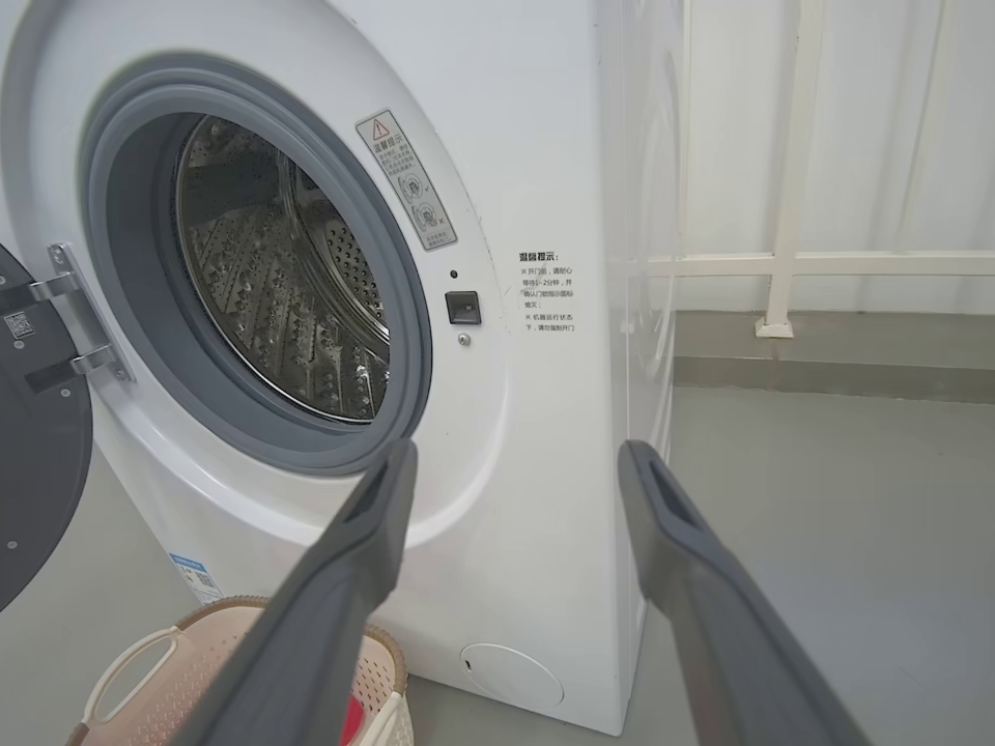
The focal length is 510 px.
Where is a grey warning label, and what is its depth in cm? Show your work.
Position in the image: (379, 131)
Edges: (372, 116), (446, 244)
Apparent size = √((446 - 372)² + (244 - 116)²) = 148 px
True size ≈ 8.0 cm
Distance from the camera = focal length × true size / apparent size = 510 × 8.0 / 148 = 27.6 cm
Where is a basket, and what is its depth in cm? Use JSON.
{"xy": [144, 718], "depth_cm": 47.2}
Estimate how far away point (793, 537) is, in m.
0.67
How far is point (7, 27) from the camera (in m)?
0.32
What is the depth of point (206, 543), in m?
0.56
